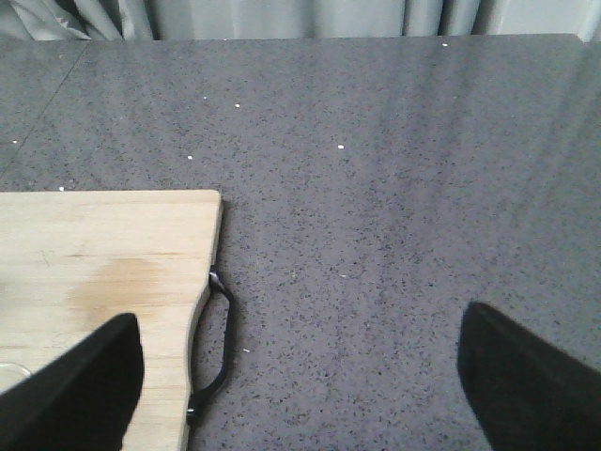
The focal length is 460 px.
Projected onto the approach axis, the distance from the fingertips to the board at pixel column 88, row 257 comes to 22 cm.
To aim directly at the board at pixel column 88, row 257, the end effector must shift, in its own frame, down.
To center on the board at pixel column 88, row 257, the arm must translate left.
